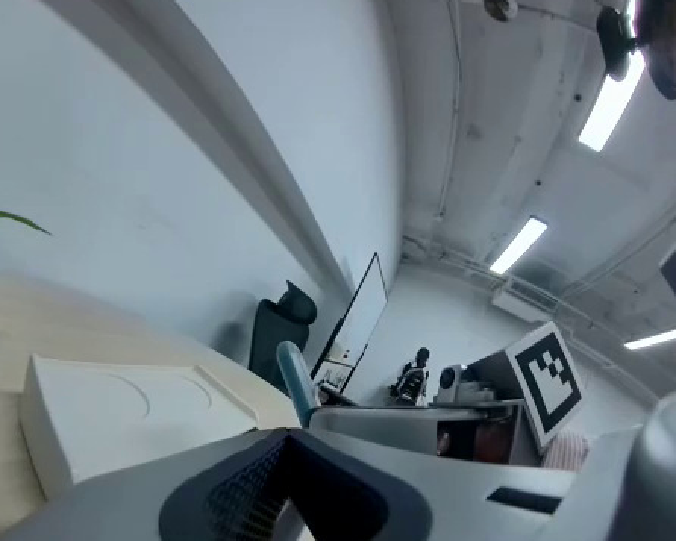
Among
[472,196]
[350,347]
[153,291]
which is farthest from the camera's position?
[472,196]

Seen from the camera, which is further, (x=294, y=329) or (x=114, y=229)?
(x=294, y=329)

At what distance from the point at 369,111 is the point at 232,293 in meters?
1.375

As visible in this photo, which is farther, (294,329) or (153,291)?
(294,329)

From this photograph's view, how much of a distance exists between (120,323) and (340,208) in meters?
1.263

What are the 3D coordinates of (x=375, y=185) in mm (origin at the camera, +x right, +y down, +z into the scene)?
(310, -689, 1880)

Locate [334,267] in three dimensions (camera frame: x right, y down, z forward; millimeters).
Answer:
(-28, -25, 1773)

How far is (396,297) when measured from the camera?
14.013 ft

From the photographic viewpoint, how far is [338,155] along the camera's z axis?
120.4 centimetres

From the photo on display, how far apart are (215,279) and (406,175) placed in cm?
259.4

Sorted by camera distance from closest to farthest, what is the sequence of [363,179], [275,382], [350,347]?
[275,382]
[363,179]
[350,347]

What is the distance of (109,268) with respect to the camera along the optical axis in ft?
1.540

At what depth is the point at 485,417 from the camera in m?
0.115

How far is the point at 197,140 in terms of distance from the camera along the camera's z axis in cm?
62.8

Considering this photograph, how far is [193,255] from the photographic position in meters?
0.753

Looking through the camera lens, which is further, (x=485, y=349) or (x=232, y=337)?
(x=485, y=349)

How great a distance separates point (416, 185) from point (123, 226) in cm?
299.3

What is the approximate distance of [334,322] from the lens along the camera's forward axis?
8.269ft

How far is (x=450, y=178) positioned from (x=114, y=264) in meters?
3.167

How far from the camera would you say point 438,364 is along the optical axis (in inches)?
144.44

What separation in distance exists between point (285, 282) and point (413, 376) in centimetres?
261.5

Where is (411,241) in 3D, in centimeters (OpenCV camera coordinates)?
(122.2, -49.0, 388.5)

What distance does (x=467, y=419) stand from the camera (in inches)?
4.52
